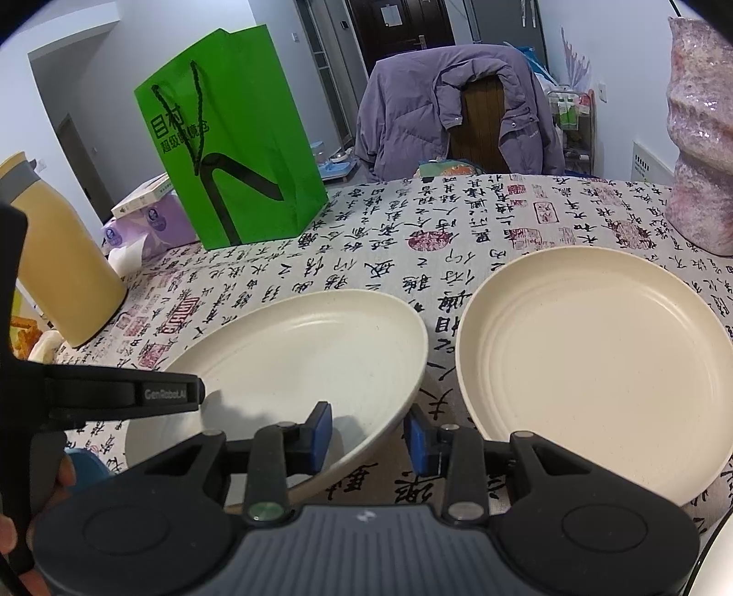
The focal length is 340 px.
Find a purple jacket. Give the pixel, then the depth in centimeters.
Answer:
[458,109], 76.9 centimeters

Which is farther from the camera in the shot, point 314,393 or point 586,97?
point 586,97

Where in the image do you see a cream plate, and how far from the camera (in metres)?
(311, 348), 0.218 metres

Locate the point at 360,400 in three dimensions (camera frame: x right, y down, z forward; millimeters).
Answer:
(-3, 35, 172)

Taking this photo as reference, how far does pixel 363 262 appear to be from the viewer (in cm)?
32.6

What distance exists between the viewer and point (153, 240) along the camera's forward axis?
0.500m

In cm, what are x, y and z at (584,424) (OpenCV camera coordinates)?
(12.4, 5.3, 16.2)

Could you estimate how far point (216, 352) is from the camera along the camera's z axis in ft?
0.767

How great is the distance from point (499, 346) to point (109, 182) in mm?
4609

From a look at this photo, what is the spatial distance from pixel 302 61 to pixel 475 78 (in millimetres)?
2512

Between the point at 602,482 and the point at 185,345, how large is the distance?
0.347m

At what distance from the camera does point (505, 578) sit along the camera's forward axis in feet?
0.125

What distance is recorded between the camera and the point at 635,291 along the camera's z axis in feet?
0.655

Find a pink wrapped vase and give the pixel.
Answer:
[701, 137]

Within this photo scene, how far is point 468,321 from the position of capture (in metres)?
0.205

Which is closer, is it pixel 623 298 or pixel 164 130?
pixel 623 298

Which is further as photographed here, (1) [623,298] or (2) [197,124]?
(2) [197,124]

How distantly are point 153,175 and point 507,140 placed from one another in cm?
353.0

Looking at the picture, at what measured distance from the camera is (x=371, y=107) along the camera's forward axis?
0.852 metres

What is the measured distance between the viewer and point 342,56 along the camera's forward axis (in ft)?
9.929
